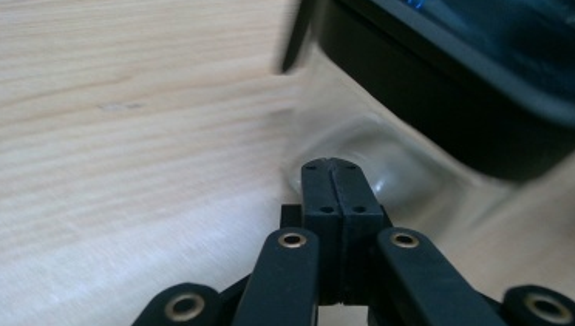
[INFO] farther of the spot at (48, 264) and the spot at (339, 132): The spot at (339, 132)
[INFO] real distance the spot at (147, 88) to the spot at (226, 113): 4.1 cm
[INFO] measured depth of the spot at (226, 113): 16.3 cm
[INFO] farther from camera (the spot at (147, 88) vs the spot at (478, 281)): The spot at (147, 88)
